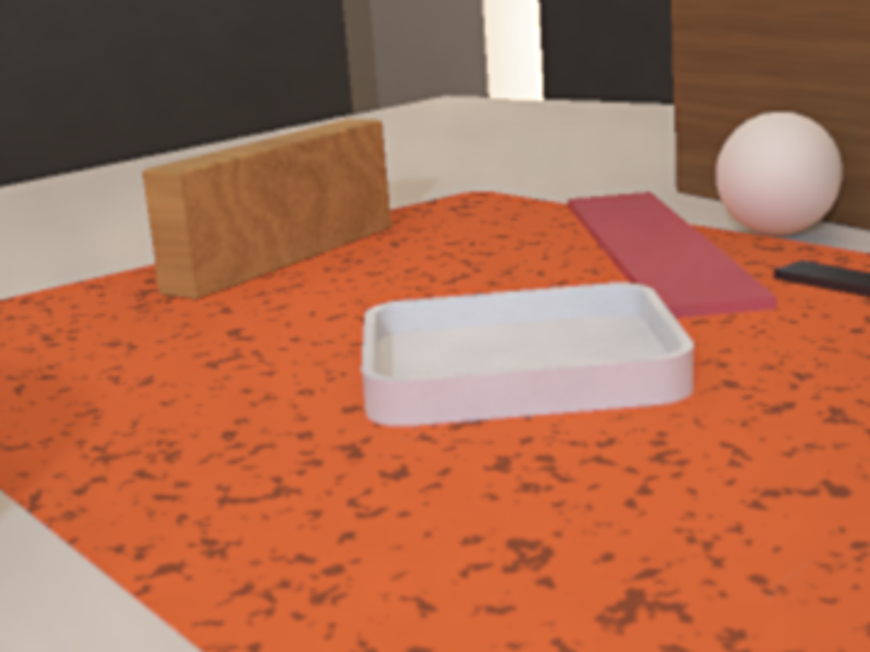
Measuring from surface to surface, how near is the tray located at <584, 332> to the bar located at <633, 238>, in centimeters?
approximately 0.5 cm
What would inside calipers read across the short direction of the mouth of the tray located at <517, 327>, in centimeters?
approximately 6.0 cm
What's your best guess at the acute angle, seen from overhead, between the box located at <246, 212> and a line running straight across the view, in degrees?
approximately 55°
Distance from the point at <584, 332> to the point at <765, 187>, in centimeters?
approximately 10.7 cm
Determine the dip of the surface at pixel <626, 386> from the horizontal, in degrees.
approximately 90°
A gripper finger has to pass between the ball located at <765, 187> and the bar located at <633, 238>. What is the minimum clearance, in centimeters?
approximately 1.2 cm
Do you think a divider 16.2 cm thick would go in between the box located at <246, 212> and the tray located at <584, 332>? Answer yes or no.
no
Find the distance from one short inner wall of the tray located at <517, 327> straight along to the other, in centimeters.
approximately 7.1 cm
